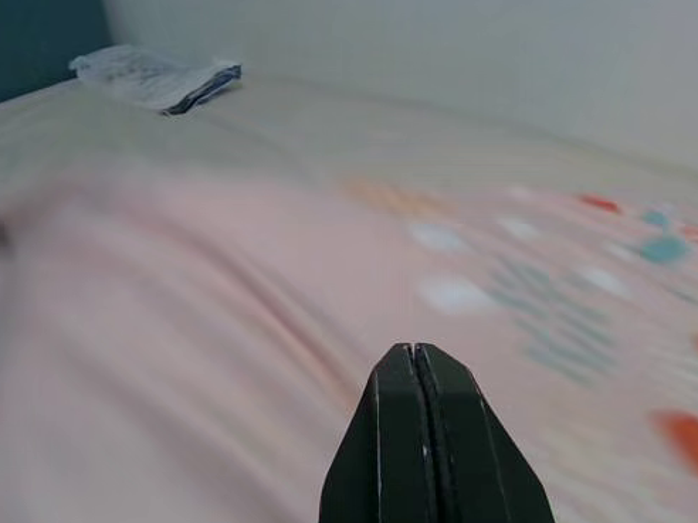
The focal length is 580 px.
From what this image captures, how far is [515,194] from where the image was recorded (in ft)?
2.156

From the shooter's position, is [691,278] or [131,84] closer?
[691,278]

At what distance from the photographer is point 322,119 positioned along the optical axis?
0.877 metres

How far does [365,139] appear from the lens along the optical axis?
834mm

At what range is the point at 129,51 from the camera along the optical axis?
41.94 inches

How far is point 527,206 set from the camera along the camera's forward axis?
0.622 meters

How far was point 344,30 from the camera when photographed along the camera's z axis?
35.72 inches

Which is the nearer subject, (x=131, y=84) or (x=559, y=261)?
(x=559, y=261)

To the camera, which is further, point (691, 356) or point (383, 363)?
point (691, 356)

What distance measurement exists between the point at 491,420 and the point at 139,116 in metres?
0.924

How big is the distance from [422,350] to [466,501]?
1.45 inches

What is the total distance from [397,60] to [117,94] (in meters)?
0.457

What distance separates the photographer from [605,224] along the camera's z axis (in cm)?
58.8

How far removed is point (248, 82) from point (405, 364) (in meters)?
0.952

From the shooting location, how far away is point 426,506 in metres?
0.067

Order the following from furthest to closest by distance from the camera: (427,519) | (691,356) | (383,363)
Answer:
(691,356), (383,363), (427,519)

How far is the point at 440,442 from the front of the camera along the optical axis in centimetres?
7.5

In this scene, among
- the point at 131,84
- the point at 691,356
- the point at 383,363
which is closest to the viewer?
the point at 383,363

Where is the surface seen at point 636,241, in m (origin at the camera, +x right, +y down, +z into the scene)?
(0.283, -0.020, 0.558)

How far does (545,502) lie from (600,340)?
37.5 cm

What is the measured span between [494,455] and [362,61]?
2.980 ft

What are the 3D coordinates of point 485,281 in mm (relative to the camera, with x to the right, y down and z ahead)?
(113, 16, 470)

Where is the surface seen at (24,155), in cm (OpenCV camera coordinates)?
(-46.2, -15.1, 84.1)
